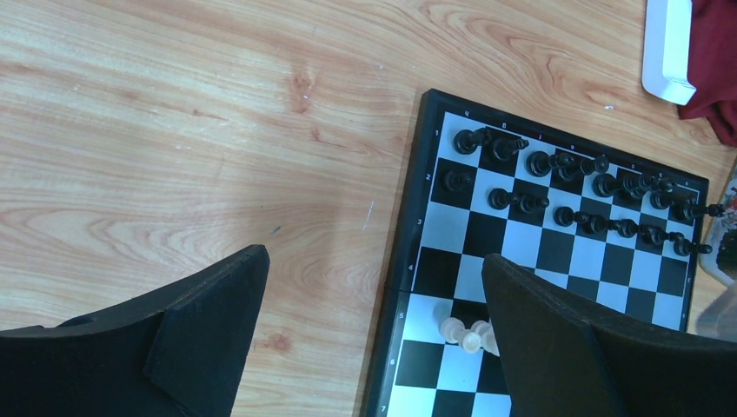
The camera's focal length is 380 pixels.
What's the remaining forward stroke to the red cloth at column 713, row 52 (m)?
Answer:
0.235 metres
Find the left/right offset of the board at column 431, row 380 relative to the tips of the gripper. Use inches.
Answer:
1.6 inches right
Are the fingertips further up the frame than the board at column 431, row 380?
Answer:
yes
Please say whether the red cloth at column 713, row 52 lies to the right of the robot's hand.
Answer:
yes
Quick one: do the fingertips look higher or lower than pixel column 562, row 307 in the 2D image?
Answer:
higher
